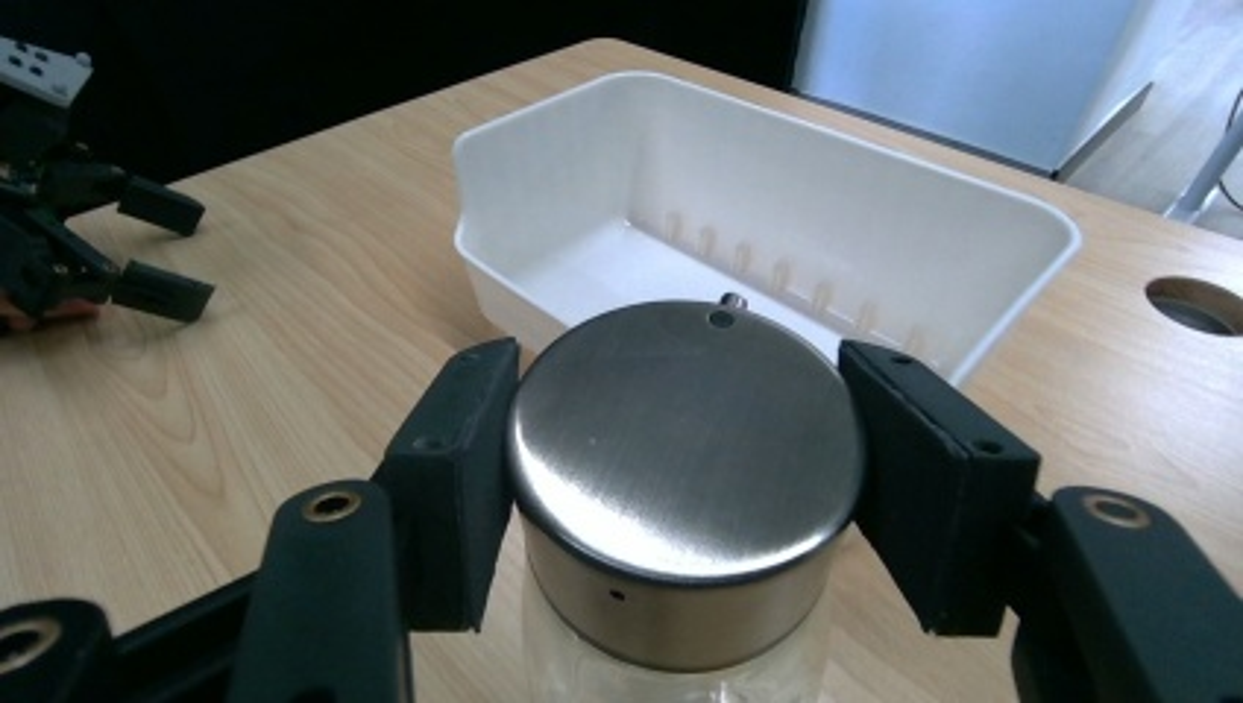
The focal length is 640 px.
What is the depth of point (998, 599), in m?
0.073
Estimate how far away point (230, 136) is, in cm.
107.6
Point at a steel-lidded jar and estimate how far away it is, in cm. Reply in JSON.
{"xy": [687, 434], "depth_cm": 7.7}
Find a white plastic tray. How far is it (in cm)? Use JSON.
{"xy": [655, 191], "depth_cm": 37.1}
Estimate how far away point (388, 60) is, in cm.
119.5
